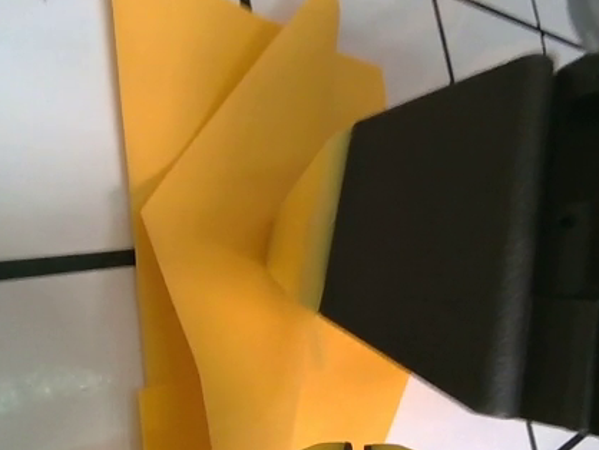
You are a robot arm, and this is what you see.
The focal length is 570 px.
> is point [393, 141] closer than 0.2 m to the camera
Yes.
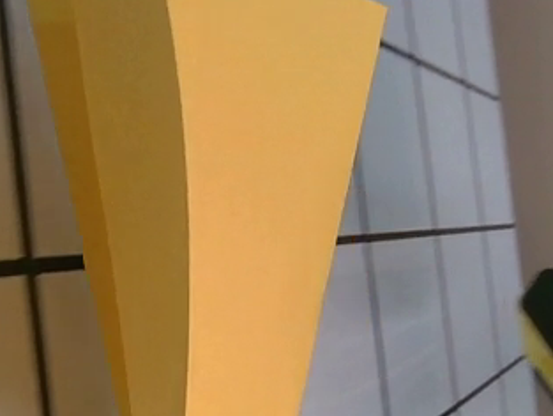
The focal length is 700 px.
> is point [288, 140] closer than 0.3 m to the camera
Yes.
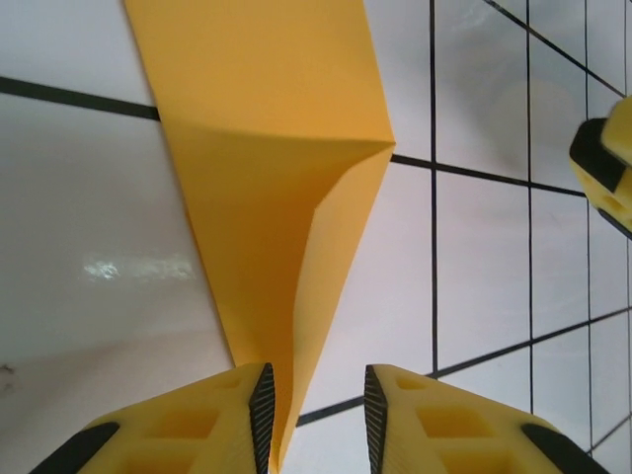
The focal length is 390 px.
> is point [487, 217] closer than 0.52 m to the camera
Yes.
